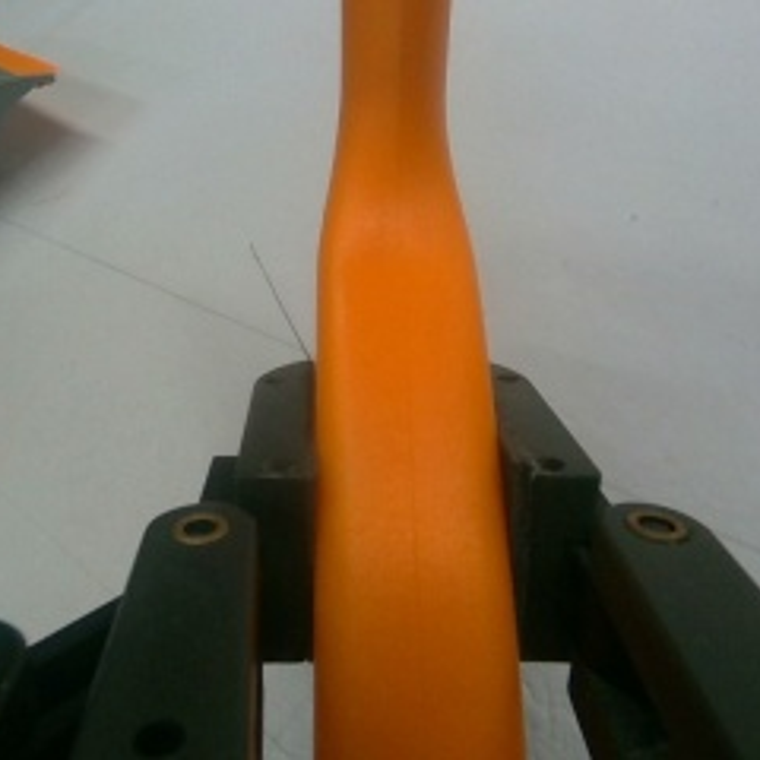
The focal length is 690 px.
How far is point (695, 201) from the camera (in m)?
0.204
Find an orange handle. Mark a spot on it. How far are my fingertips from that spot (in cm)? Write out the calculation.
Where the fingertips would meet: pixel (379, 419), depth ≈ 11.2 cm
Orange handle: pixel (416, 631), depth ≈ 7.2 cm
Forward = object depth - fingertip depth = 7.2 - 11.2 = -4.0 cm
Right of the fingertips ≈ 0.1 cm
Down from the fingertips ≈ 2.0 cm
Straight-line distance = √(forward² + right² + down²) = √((-4.0)² + 0.1² + 2.0²) = 4.5 cm
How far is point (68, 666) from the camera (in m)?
0.064
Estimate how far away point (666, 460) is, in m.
0.165
